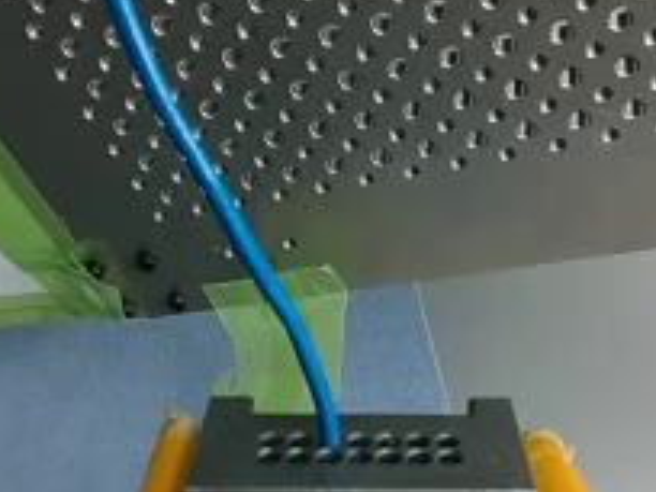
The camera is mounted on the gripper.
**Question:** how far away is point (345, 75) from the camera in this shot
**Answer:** 37.6 cm.

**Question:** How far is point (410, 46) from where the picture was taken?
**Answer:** 35.8 cm.

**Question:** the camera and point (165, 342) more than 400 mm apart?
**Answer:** Yep.

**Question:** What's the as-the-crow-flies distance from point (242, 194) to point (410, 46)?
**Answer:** 10.6 cm.

